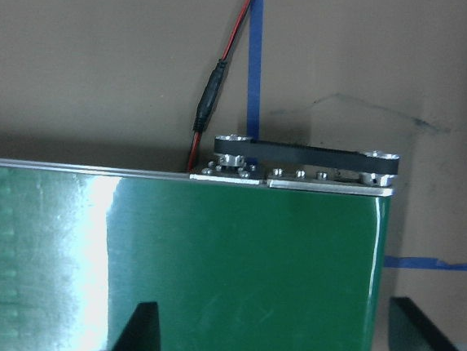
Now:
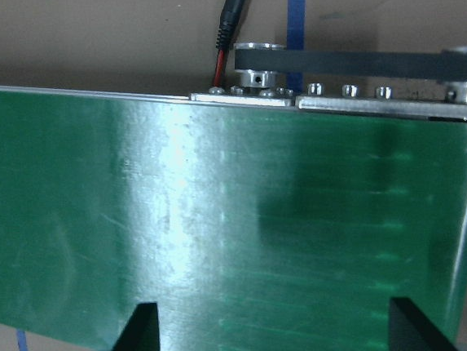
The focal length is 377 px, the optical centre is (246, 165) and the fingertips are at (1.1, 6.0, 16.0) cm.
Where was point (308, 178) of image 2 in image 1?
[275, 235]
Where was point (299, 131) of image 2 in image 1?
[269, 203]
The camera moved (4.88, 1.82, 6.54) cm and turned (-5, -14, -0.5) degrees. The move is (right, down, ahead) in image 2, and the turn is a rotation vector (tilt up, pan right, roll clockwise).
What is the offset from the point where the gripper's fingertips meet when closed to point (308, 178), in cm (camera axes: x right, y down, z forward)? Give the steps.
Same point in image 1: (275, 235)
Lens distortion: small
Corrected for the turn = (275, 235) rotated by (5, 14, 0.5) degrees = (370, 205)
Disparity in x = 370 - 308 = 62 px
Pixels from centre = 370 - 246 = 124 px
Depth = (focal length * move right - pixels from centre * move ahead) / disparity = (377 * 4.88 - 124 * 6.54) / 62 = (1839.76 - 810.96) / 62 = 1028.8 / 62 = 16.6 cm
Right of the camera = (x - centre x) * depth / focal length = (308 - 246) * 16.6 / 377 = 2.7 cm
Down from the camera = (y - centre y) * depth / focal length = (178 - 165) * 16.6 / 377 = 0.6 cm
Offset = (right, down, depth) - fingertips = (2.7, 0.6, 16.6) - (1.1, 6.0, 16.0) = (1.6, -5.4, 0.6) cm
Between the fingers? no
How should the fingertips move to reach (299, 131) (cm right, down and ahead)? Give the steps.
Same point in image 1: (269, 203)
Lens distortion: small
Corrected for the turn = (269, 203) rotated by (5, 14, 0.5) degrees = (364, 171)
Disparity in x = 364 - 299 = 65 px
Pixels from centre = 364 - 246 = 118 px
Depth = (focal length * move right - pixels from centre * move ahead) / disparity = (377 * 4.88 - 118 * 6.54) / 65 = (1839.76 - 771.72) / 65 = 1068.04 / 65 = 16.4 cm
Right of the camera = (x - centre x) * depth / focal length = (299 - 246) * 16.4 / 377 = 2.3 cm
Down from the camera = (y - centre y) * depth / focal length = (131 - 165) * 16.4 / 377 = -1.5 cm
Offset = (right, down, depth) - fingertips = (2.3, -1.5, 16.4) - (1.1, 6.0, 16.0) = (1.2, -7.5, 0.4) cm
Between the fingers? no
